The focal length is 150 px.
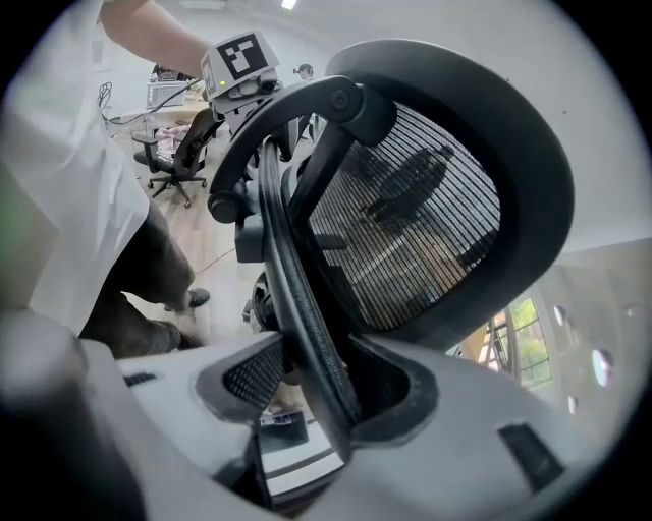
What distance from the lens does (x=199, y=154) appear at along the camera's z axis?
874mm

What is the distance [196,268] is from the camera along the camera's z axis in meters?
0.913

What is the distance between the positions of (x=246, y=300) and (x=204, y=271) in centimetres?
37.6

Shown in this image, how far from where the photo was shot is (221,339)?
78.3 cm

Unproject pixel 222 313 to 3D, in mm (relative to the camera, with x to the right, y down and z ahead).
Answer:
(-625, 348, 860)

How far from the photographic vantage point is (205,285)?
2.947 ft

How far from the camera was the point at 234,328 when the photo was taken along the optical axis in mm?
843

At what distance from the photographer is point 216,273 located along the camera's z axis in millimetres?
965

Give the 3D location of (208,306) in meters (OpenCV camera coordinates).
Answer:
(-0.725, 0.307, 0.847)

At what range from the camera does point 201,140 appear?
2.820 ft

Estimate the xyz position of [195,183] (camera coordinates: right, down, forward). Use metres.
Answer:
(-1.313, -0.803, 1.251)

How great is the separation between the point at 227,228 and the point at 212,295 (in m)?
0.581

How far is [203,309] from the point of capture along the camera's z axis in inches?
32.58

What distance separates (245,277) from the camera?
40.75 inches
